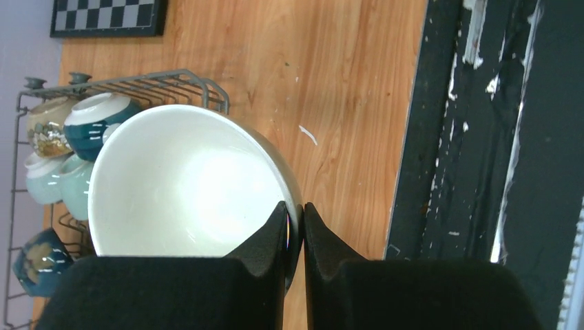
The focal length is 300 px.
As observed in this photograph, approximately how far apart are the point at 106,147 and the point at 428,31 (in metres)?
0.31

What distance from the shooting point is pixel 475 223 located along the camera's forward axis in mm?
281

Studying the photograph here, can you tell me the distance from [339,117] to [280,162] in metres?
0.23

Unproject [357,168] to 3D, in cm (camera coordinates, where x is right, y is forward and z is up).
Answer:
(6.8, 33.4, 0.0)

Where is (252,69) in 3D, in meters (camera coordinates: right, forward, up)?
(-0.060, 0.400, 0.132)

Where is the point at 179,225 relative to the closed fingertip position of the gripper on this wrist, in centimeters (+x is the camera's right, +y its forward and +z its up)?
(-7.1, 3.1, -1.6)

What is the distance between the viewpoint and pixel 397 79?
0.32 metres

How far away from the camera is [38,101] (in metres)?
0.59

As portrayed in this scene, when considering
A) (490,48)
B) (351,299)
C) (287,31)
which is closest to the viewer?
(351,299)

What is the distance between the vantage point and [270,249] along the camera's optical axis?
0.08m

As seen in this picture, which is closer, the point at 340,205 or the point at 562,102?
the point at 562,102

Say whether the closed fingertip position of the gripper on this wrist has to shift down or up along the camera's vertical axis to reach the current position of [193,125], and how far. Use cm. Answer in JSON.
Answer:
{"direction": "up", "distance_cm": 4.0}

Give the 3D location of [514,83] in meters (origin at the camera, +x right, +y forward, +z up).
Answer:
(0.199, 0.269, 0.077)

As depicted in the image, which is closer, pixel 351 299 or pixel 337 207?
pixel 351 299

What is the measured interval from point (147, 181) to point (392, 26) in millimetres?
290

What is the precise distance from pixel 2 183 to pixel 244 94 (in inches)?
21.25

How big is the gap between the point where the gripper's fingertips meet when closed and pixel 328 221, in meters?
0.21

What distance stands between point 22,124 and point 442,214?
756 mm

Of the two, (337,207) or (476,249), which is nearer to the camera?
(476,249)

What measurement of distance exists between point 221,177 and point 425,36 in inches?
10.30

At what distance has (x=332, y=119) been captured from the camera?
34.8 centimetres

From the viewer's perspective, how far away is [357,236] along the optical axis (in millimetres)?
333

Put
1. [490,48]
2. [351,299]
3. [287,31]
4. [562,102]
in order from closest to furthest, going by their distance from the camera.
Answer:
[351,299] → [562,102] → [490,48] → [287,31]

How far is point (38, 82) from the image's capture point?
1.624ft

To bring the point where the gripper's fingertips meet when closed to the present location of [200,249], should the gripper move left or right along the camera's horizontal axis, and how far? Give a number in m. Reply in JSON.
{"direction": "left", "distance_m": 0.059}

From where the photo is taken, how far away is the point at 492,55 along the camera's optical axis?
0.911ft

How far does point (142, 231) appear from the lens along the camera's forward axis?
0.17m
